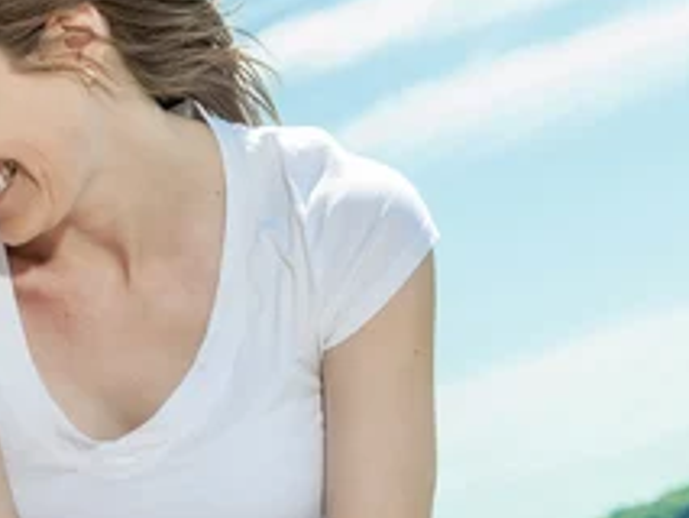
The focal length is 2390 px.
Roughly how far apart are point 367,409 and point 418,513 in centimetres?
15

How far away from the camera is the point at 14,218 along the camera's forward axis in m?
3.08

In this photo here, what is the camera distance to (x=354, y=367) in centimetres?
319

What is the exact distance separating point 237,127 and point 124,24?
0.94 feet

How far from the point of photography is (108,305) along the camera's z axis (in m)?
3.27

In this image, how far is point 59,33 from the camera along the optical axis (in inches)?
121

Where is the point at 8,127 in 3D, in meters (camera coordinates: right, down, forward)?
(-0.42, -0.16, 3.00)

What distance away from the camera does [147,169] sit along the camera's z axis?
324cm

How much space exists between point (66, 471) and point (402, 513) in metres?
0.45

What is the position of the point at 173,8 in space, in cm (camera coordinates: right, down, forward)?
(-23, -34, 324)

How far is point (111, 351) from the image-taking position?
3241 mm

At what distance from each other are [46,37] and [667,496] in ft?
64.2

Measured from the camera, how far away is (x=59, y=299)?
3.28m

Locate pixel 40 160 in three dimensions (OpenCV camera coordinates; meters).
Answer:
(-0.39, -0.13, 3.05)

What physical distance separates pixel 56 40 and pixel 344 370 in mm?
581

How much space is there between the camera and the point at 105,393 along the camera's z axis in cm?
321

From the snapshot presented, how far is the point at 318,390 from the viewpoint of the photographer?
326 centimetres
